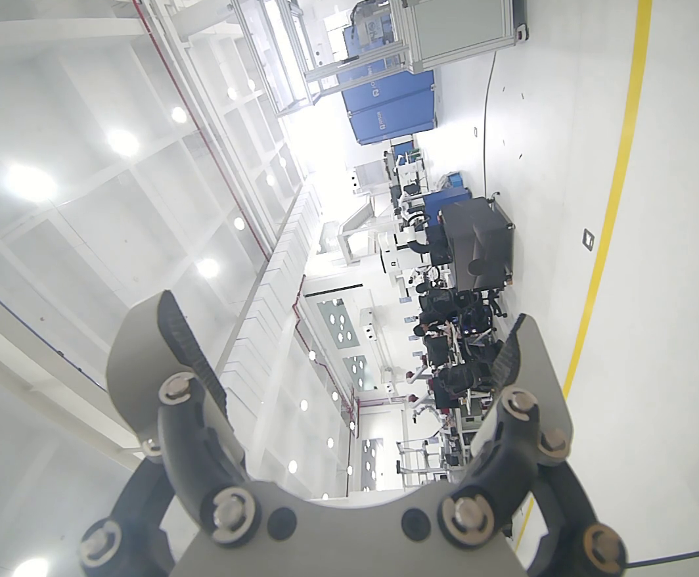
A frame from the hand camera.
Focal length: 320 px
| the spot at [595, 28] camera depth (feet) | 4.1 |
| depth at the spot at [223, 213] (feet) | 18.9 |
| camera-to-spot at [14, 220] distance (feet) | 8.6 |
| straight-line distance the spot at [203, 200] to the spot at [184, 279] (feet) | 5.1 |
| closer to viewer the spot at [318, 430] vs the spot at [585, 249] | spot at [585, 249] |
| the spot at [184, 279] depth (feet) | 15.7 |
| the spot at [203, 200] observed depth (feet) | 17.9 |
